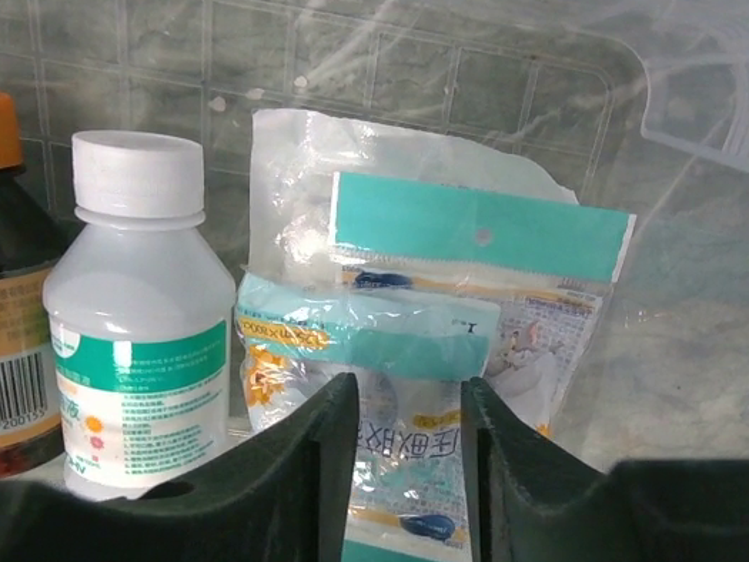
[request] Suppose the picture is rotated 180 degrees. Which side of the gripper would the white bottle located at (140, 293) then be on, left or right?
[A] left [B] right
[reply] B
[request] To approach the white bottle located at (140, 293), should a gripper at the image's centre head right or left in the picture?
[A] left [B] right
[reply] A
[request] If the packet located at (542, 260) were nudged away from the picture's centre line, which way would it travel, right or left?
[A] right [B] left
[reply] A
